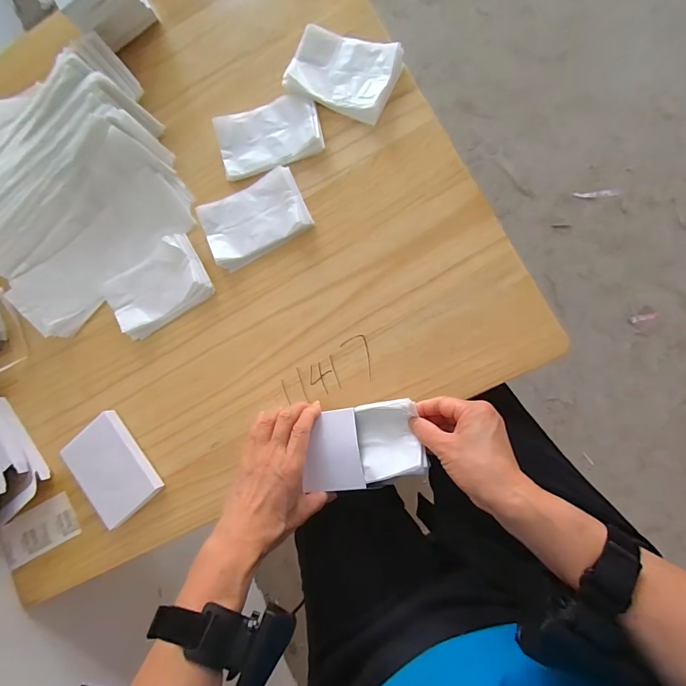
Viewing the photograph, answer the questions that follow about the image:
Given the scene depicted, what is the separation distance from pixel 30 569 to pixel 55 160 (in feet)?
1.73

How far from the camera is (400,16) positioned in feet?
3.10

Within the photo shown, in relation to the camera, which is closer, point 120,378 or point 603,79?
point 120,378

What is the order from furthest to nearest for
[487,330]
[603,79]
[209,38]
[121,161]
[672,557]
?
[603,79] > [672,557] > [209,38] > [121,161] > [487,330]

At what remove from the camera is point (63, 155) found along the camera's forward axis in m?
0.45

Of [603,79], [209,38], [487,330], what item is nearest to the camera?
[487,330]

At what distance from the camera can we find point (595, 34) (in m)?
0.91

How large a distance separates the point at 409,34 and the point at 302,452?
1076 mm

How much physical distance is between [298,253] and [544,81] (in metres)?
0.78

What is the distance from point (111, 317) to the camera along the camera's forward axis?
0.50 meters

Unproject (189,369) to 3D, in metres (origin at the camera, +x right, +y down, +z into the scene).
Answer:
(-0.201, 0.035, 0.494)

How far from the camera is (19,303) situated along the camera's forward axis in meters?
0.49

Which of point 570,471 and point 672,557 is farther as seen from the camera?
point 672,557

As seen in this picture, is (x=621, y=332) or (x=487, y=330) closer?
(x=487, y=330)

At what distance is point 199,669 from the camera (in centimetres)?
26.8

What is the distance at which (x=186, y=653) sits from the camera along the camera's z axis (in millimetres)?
270

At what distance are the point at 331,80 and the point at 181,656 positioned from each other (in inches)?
23.09

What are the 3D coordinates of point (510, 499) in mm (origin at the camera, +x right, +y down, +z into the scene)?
(125, 117, 282)

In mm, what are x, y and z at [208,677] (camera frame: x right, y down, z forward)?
(-97, 241, 272)

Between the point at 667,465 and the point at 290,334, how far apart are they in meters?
0.83

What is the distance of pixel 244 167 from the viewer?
0.47 metres

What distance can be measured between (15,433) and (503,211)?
989 mm

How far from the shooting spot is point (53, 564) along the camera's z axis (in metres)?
0.50
